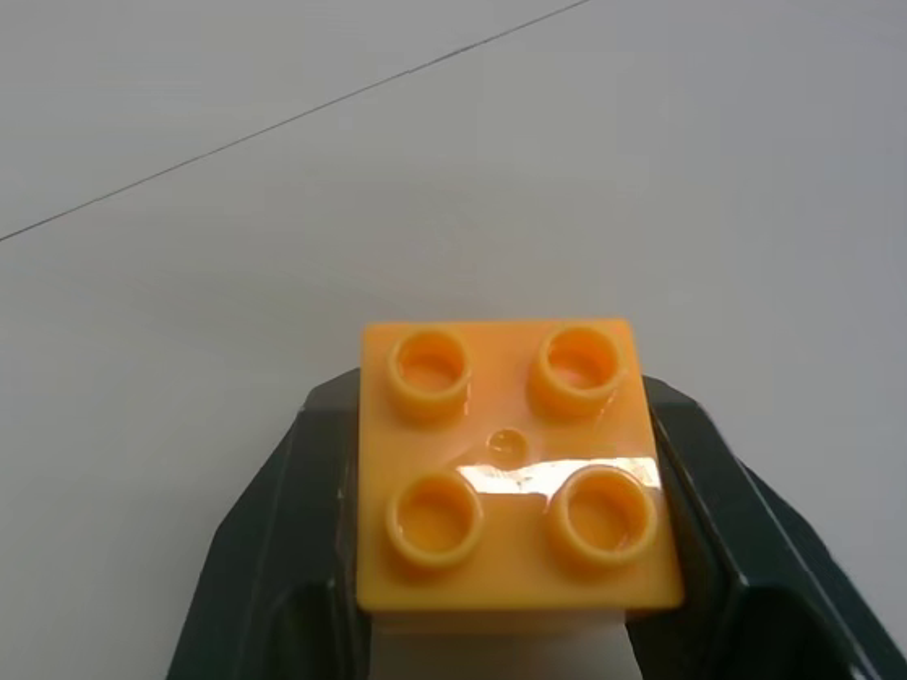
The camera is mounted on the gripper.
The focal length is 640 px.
Q1. In the real world, how wide is the orange-yellow cube seen at <511, 500>? Answer in meters. Answer in JSON.
A1. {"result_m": 0.03}

Q2. Can you tell how far the orange-yellow cube seen at <511, 500> is from the camera? Answer in meters. Answer in JSON.
A2. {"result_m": 0.07}

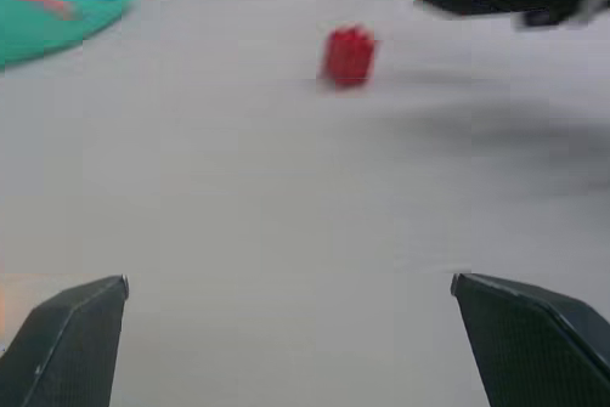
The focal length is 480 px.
Q3. In the real world, how wide is the red cube seen at <350, 52>? Answer in meters. Answer in JSON.
A3. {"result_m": 0.04}

Q4. Can you tell how far the red cube seen at <350, 52> is from the camera? Answer in meters. Answer in JSON.
A4. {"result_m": 0.40}

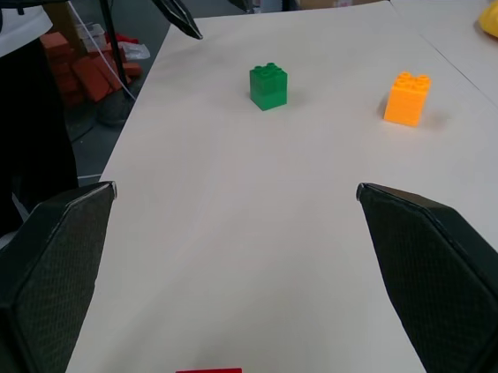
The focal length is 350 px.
Q5. In the real world, how wide is the green cube seen at <268, 79>? Answer in meters. Answer in JSON.
A5. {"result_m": 0.04}

Q6. Can you tell how far the green cube seen at <268, 79> is from the camera? Answer in meters. Answer in JSON.
A6. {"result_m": 0.37}

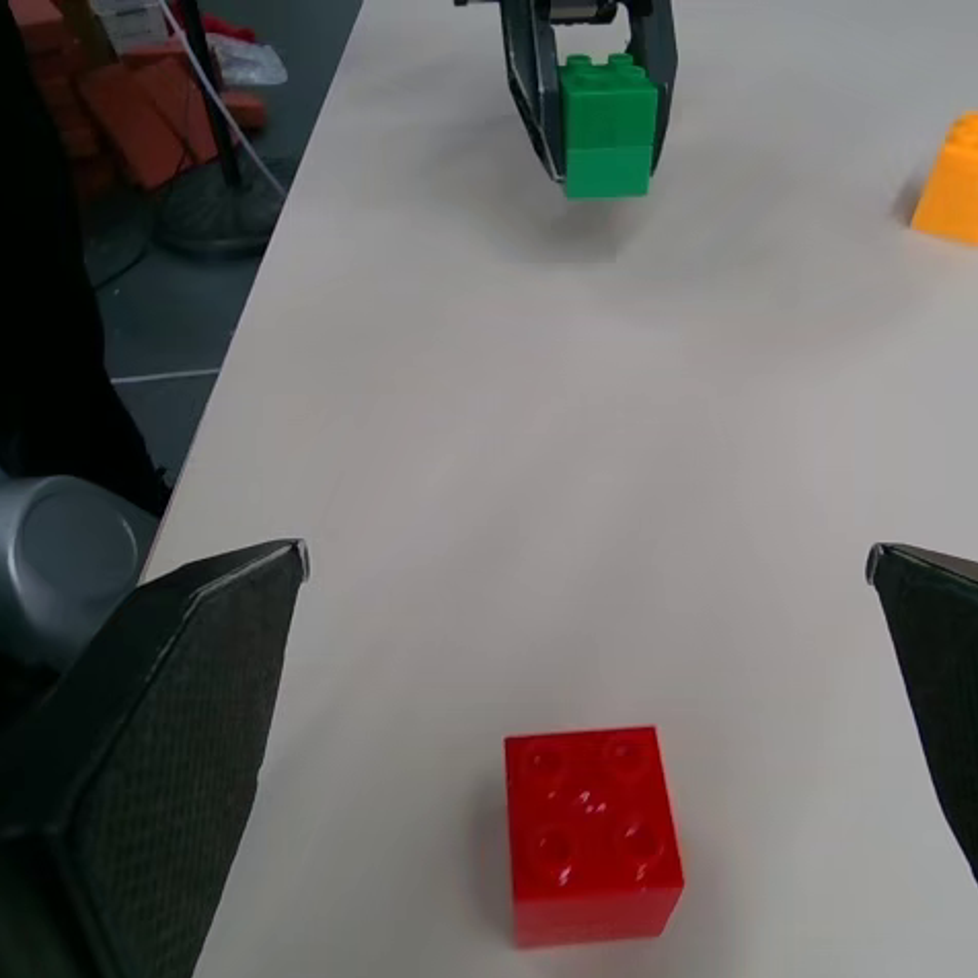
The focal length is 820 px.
Q7. Can you tell how far the red cube seen at <594, 843> is from the camera? Answer in meters. Answer in JSON.
A7. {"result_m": 0.15}

